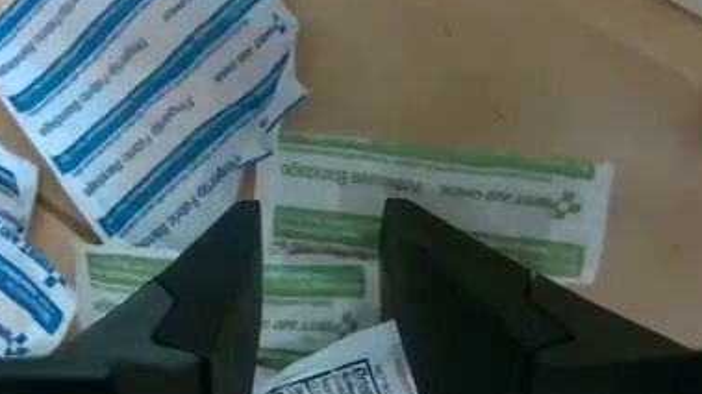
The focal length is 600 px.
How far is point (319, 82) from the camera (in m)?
0.11
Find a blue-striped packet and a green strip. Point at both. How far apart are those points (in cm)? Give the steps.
Blue-striped packet: pixel (132, 60), depth ≈ 12.1 cm
Green strip: pixel (339, 228), depth ≈ 11.2 cm
Gap in the image plane ≈ 5.2 cm
Depth gap = 12.1 − 11.2 = 0.9 cm
Distance = √(gap in the image plane² + depth gap²) = √(5.2² + 0.9²) = 5.3 cm
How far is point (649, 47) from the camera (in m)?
0.10
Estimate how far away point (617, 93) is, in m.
0.10
